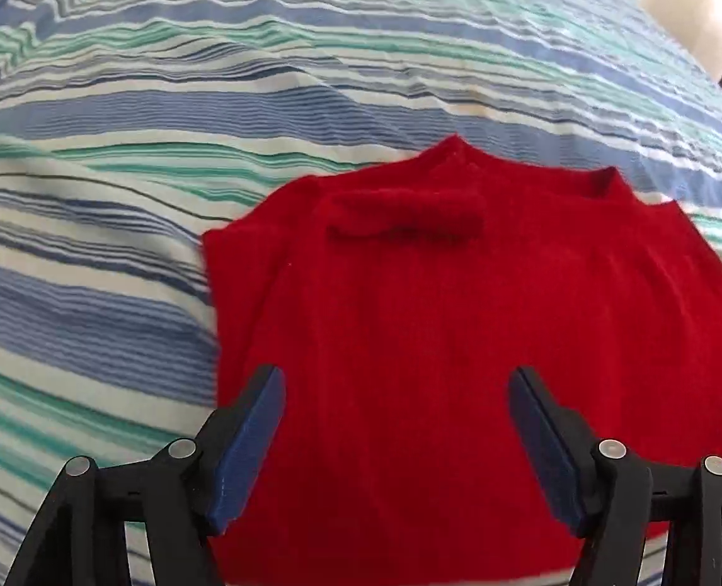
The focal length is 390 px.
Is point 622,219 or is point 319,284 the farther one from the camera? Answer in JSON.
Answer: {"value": "point 622,219"}
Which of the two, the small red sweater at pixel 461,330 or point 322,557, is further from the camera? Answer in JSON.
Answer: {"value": "small red sweater at pixel 461,330"}
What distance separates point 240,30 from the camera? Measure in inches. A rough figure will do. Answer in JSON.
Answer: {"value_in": 12}
